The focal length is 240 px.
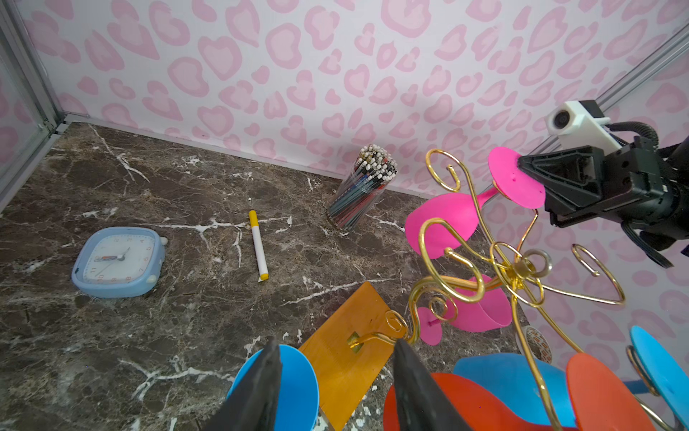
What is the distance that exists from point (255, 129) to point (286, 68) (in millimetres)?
155

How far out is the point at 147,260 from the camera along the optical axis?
34.9 centimetres

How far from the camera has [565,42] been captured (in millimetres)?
519

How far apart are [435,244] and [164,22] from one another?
0.548 meters

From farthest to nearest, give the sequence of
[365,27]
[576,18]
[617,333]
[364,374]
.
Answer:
1. [617,333]
2. [576,18]
3. [365,27]
4. [364,374]

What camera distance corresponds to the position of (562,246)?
69.2cm

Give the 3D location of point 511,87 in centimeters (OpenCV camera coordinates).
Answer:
(42.6, -29.0, 58.2)

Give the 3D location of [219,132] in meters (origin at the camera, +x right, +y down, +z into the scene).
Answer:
(-0.273, -0.182, 0.568)

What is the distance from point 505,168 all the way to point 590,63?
1.874 ft

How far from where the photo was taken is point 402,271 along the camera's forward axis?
0.589 metres

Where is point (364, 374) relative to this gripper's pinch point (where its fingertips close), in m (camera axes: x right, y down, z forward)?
(0.050, 0.200, 0.313)

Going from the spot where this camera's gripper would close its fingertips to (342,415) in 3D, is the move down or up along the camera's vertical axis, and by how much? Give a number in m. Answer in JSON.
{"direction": "down", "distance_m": 0.231}

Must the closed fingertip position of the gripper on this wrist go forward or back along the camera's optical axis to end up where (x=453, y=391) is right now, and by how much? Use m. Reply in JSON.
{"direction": "forward", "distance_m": 0.115}

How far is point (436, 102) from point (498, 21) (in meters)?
0.170

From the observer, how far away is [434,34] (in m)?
0.477

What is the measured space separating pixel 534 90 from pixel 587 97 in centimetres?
16.9

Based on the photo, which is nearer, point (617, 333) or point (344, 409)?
point (344, 409)

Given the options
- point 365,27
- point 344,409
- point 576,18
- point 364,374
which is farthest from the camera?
point 576,18

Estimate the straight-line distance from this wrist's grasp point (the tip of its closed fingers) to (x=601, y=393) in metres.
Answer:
0.165

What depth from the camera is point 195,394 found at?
326 mm

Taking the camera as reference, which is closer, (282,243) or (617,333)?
(282,243)

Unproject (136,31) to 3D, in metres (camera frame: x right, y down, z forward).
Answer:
(-0.335, -0.290, 0.406)

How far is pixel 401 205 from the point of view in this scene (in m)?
0.730

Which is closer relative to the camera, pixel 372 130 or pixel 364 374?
pixel 364 374

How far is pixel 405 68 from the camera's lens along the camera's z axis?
1.694 feet

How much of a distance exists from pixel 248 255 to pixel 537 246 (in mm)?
845

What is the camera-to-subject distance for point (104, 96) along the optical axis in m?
0.473
